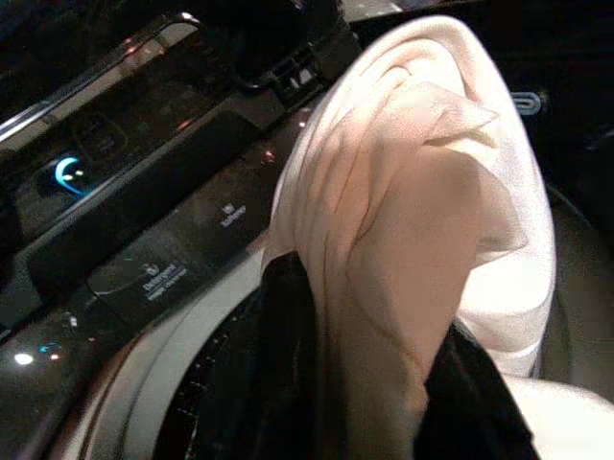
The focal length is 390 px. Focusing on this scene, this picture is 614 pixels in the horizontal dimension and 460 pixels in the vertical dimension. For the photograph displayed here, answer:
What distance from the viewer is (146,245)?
1.228 ft

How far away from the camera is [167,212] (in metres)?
0.376

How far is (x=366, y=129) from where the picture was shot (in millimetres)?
88

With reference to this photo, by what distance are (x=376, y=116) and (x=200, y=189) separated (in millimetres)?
320

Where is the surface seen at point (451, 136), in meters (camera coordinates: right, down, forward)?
(0.031, -0.021, 0.088)

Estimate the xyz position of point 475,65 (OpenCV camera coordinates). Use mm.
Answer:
(42, -43, 102)

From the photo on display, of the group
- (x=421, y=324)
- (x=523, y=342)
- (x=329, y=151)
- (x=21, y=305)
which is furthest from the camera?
(x=21, y=305)

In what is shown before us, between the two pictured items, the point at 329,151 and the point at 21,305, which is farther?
the point at 21,305

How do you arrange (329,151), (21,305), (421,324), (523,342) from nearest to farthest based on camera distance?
(421,324)
(329,151)
(523,342)
(21,305)

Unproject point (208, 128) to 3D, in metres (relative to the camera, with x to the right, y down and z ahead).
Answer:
(-0.101, -0.097, 0.376)

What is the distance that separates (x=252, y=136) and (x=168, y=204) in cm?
10.6

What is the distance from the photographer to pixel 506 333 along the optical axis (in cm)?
11.2

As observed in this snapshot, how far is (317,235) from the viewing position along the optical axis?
0.080 meters

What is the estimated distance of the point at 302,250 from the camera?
85 mm

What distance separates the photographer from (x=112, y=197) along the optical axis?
0.354 m

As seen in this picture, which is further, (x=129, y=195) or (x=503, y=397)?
(x=129, y=195)

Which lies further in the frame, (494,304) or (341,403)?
(494,304)

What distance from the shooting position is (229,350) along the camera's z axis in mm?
69

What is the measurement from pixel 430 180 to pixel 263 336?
0.132 ft

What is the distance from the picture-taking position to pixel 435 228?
0.213 feet

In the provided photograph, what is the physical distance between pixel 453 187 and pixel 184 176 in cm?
34.5
